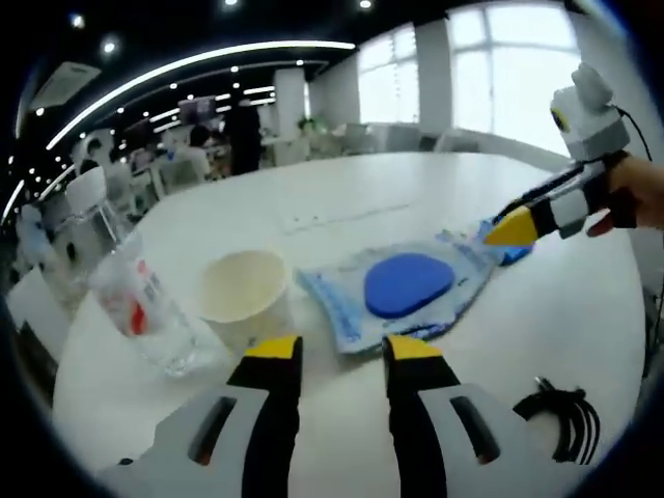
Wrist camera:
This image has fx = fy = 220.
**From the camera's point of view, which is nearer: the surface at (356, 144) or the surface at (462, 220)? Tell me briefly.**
Going with the surface at (462, 220).

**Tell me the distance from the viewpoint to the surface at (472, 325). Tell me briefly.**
17 centimeters.

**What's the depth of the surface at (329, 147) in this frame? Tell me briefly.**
About 296 centimeters.

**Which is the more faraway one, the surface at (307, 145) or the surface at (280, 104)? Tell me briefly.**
The surface at (280, 104).

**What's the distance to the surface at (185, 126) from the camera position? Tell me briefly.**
The depth is 207 centimeters.

